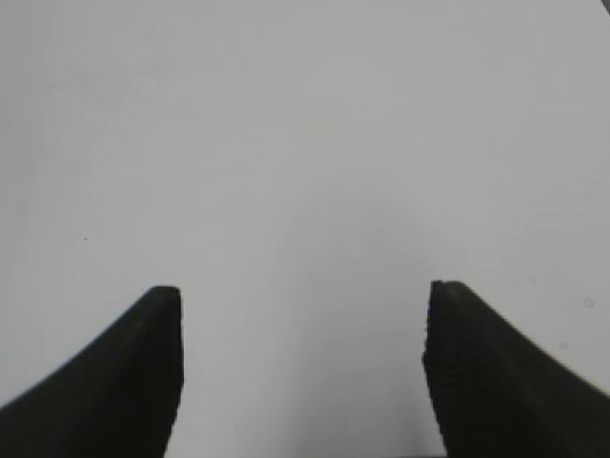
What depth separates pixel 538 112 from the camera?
469mm

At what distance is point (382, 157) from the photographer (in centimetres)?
44.4

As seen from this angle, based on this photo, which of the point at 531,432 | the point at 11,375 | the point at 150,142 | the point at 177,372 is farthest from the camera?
the point at 150,142

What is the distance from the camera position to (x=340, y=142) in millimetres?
452

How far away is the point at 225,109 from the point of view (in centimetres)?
47.3

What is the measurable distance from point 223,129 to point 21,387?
0.751 feet

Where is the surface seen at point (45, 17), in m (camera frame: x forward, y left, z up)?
(0.538, 0.241, 0.197)

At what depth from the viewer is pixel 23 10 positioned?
54.3cm

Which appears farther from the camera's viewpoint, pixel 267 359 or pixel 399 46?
pixel 399 46

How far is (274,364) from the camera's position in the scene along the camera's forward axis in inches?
13.96

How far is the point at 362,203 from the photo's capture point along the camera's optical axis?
42.0 centimetres

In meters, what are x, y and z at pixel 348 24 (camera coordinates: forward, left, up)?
(0.532, -0.041, 0.190)

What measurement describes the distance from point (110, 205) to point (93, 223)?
0.057 ft

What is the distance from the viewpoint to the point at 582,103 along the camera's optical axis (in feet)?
1.558

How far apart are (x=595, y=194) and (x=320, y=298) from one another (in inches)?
8.61

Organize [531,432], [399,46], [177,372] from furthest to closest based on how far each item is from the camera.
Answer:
[399,46]
[177,372]
[531,432]

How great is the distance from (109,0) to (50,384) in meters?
0.546

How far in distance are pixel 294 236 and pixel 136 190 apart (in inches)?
4.86

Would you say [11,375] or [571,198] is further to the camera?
[571,198]

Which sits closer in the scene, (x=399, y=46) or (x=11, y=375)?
(x=11, y=375)

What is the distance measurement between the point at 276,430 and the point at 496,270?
176mm

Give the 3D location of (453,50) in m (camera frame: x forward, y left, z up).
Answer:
(0.511, -0.133, 0.160)

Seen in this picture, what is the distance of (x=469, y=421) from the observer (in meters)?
0.097
